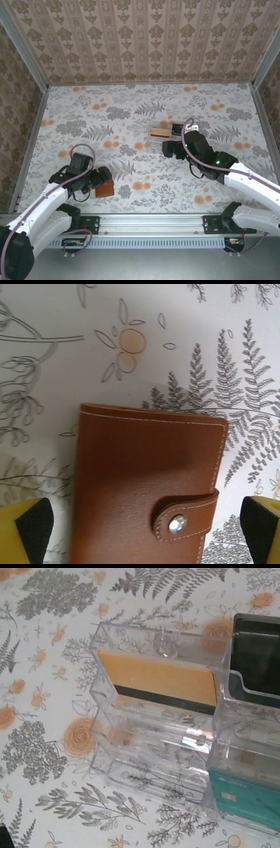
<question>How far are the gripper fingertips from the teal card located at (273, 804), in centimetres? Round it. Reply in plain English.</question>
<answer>14 cm, roughly.</answer>
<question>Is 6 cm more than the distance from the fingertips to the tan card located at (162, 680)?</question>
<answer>no</answer>
